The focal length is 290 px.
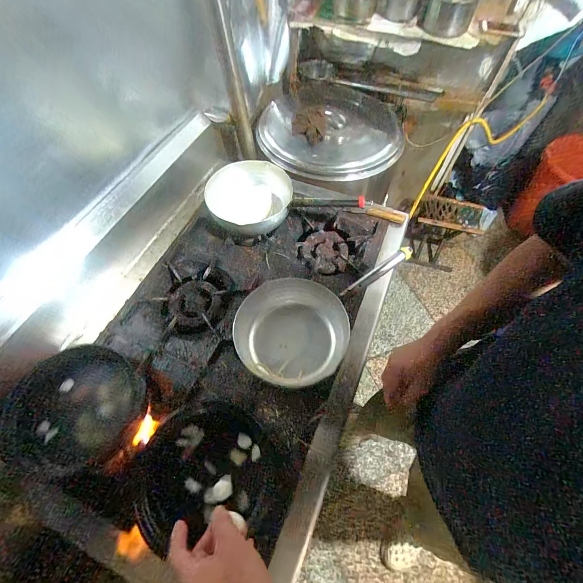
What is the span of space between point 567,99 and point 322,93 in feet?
4.78

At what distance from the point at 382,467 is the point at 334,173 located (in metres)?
1.18

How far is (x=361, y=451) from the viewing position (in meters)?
1.25

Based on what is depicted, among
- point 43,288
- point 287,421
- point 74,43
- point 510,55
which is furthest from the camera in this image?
point 510,55

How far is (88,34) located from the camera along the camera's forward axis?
92.6cm

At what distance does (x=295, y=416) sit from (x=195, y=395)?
0.22 metres

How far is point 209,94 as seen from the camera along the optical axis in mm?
952

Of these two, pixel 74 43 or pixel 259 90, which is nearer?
pixel 74 43

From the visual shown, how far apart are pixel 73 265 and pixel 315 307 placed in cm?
59.2

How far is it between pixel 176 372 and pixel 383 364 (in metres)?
1.08

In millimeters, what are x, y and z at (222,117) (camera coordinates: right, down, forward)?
(-236, -598, 1002)

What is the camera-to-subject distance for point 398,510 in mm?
1161

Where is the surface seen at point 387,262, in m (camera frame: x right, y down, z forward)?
(0.219, -0.065, 0.663)

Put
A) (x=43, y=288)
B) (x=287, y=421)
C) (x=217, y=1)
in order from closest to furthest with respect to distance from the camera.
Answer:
(x=287, y=421)
(x=43, y=288)
(x=217, y=1)

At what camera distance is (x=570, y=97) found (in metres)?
1.67

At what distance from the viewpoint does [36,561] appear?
93.5cm

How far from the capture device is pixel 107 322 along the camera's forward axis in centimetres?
72.9

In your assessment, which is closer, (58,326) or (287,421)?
(287,421)

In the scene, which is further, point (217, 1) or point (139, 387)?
point (217, 1)

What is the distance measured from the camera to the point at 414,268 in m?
1.71

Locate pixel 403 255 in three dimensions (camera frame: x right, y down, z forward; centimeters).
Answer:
(25.3, -8.2, 66.0)

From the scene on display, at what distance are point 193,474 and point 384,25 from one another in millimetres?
1575

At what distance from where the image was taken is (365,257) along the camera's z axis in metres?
0.81
